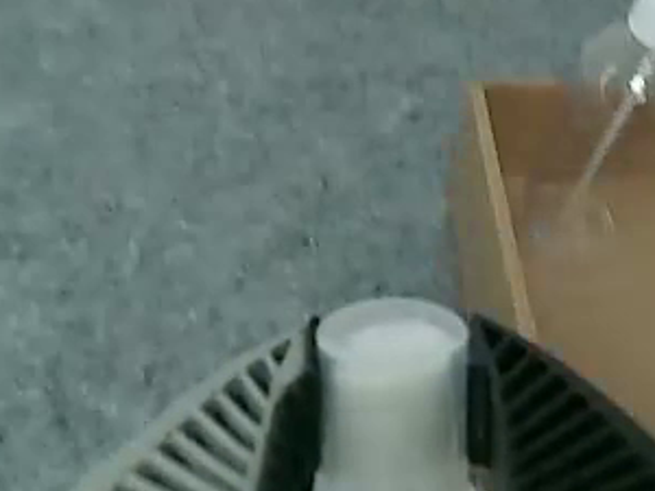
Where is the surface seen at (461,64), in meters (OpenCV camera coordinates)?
(0.065, -0.089, 0.476)

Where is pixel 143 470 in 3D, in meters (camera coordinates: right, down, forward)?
(-0.018, 0.022, 0.101)

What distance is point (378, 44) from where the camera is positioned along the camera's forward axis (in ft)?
1.573

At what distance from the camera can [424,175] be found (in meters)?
0.428

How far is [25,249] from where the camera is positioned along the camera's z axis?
15.29 inches

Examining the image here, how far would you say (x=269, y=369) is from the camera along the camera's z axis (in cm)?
11.8

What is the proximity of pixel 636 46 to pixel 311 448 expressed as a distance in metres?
0.242

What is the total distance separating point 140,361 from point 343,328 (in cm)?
24.3

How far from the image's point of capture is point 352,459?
0.424ft

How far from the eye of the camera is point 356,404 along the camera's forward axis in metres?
0.125

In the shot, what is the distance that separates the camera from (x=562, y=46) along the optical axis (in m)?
0.486

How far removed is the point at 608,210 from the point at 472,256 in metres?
0.085

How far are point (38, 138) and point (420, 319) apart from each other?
32.3 cm

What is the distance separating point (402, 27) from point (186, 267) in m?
0.179

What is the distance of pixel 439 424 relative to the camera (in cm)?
12.8

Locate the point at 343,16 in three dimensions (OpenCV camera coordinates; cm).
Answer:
(0.8, -11.4, 49.0)

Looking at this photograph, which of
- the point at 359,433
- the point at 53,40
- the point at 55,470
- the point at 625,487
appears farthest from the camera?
the point at 53,40

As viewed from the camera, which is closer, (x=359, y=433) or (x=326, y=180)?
(x=359, y=433)

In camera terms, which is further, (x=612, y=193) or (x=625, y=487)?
(x=612, y=193)

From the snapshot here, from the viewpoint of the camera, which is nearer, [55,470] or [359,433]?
[359,433]

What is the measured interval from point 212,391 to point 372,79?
36.5 cm

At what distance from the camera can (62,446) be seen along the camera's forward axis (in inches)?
13.44

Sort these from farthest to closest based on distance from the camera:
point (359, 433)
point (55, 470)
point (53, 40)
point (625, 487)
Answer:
1. point (53, 40)
2. point (55, 470)
3. point (359, 433)
4. point (625, 487)
